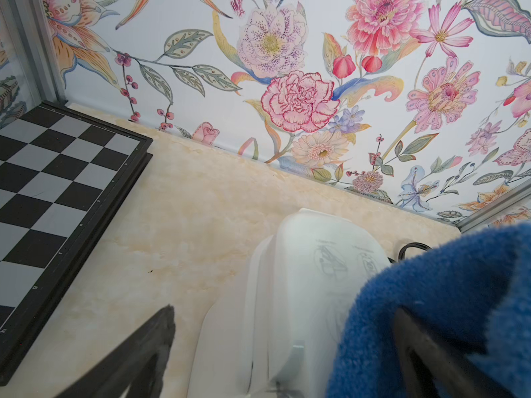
I need to center on the chessboard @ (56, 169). Shift left or right? Tell me briefly.
Answer: Hmm, left.
Tell me the sideways offset of the fluffy blue cloth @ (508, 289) relative to the end effector. Tell me briefly.
Answer: It's 64 mm right.
How far should the fingers shift up or down, in the wrist frame, to be in line with the fluffy blue cloth? Tell me briefly.
Answer: Go 37 mm up.
Would the hand remain short of the chessboard following a 400 mm forward move along its axis? (Y/N)
Answer: N
